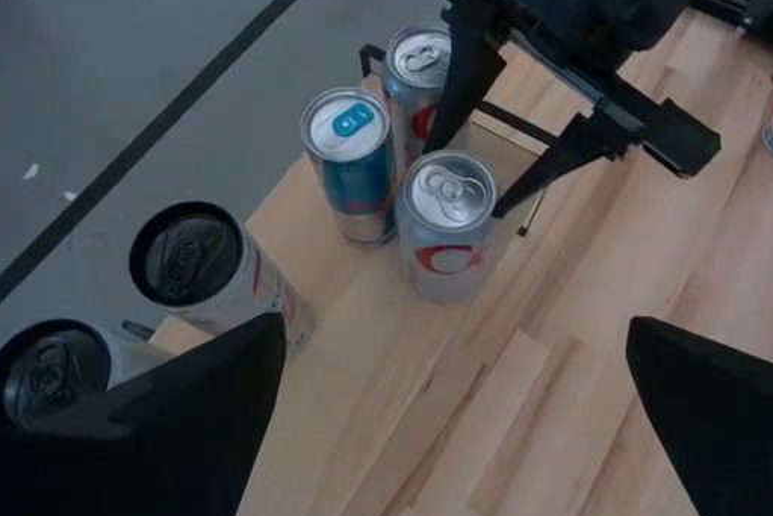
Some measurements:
the paler can at <447, 192> how wide
In cm, please. Answer in JSON. Answer: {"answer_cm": 6}
Estimate the real-world distance between the silver-topped can at <419, 47> and the paler can at <447, 192>. In cm, please. Answer in JSON. Answer: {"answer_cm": 10}
